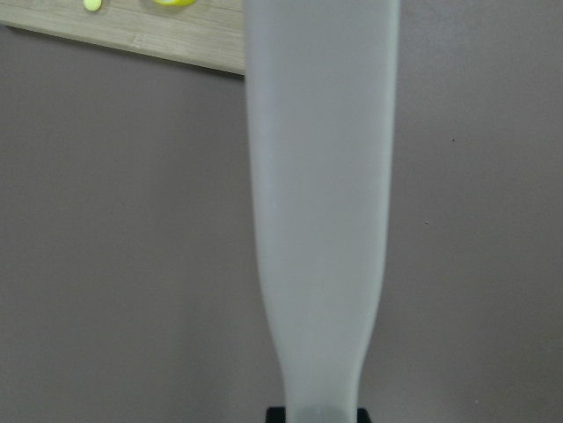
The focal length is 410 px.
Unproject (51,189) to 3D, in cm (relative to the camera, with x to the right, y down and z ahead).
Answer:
(-28.0, -2.6, 49.2)

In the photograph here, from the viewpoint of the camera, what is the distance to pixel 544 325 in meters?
0.438

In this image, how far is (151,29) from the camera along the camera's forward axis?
47.3 centimetres

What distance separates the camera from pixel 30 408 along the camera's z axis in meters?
0.494

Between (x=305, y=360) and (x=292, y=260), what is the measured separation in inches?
1.28

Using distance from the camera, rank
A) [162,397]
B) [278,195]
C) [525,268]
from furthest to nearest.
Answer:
[162,397]
[525,268]
[278,195]

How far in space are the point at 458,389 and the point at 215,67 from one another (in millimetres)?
453

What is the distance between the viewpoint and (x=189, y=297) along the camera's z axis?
47.7cm

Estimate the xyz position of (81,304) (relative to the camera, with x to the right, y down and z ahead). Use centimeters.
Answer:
(-24.2, 11.3, 48.9)

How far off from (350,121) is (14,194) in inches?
20.13

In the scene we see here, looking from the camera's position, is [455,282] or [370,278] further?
[455,282]

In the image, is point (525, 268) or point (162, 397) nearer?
point (525, 268)

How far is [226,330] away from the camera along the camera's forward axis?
472 millimetres

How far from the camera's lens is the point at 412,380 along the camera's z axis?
45.2 centimetres

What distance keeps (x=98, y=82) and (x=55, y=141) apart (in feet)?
0.291

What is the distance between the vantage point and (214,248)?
1.553 ft

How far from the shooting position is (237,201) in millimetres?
470

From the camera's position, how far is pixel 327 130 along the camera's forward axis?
0.122m

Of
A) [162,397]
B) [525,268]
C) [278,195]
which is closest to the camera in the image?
[278,195]

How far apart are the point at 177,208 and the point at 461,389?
37.8 cm

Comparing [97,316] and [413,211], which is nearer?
[413,211]

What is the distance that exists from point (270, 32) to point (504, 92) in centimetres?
40.9

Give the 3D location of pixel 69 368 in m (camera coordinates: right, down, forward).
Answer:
(-0.258, 0.192, 0.490)
